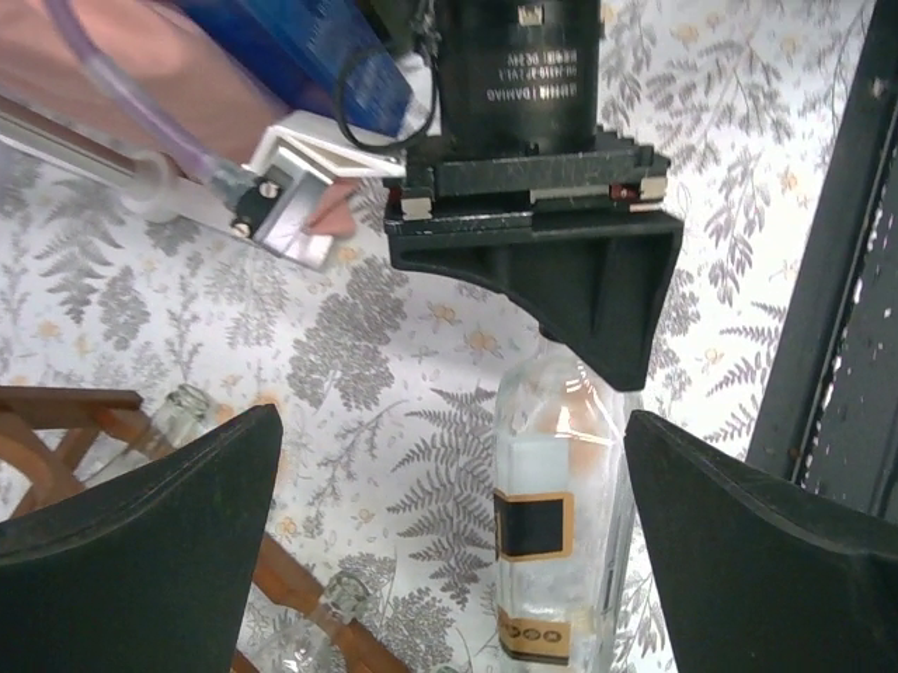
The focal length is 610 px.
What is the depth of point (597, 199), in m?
0.211
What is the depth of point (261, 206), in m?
0.209
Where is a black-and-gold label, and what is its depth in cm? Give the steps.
Pixel: (533, 518)
Edge pixels: (496, 525), (573, 525)
Apparent size = 573 − 496 = 77 px
Physical size ≈ 3.5 cm
Distance from the camera = focal length × physical size ÷ apparent size = 610 × 3.5 ÷ 77 = 27.7 cm
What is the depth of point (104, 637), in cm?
7.6
